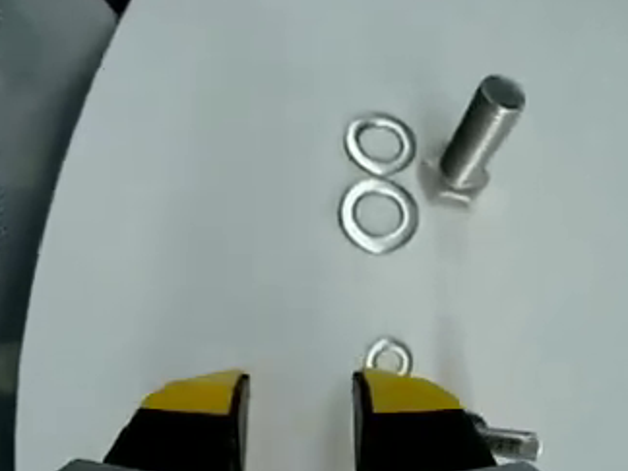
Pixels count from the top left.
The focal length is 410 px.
Q1. How wide is the small washer at (376, 123), so I know how far to open the claw?
A1. 35mm

Q2. Find the distance between the small washer at (376, 123) and the camera.
A2. 207mm

